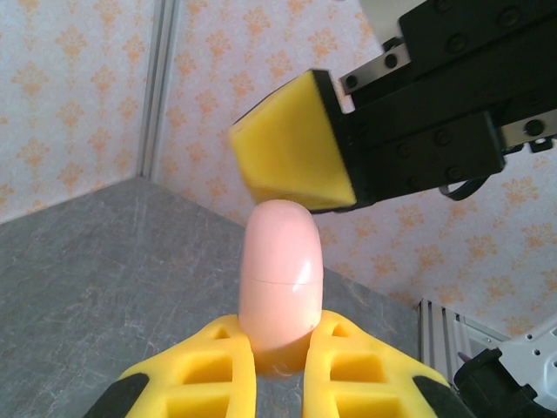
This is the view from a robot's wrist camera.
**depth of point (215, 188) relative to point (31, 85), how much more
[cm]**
Looks like 28.7 centimetres.

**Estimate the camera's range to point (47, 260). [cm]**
Depth: 52.1 centimetres.

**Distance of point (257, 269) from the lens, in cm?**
The camera is 7.8 centimetres from point (257, 269).

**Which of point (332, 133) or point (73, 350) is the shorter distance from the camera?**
Point (332, 133) is the nearer one.

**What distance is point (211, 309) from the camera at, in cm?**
Looks like 53.2 centimetres.

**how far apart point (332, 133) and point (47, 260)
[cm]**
Approximately 54.5 centimetres.

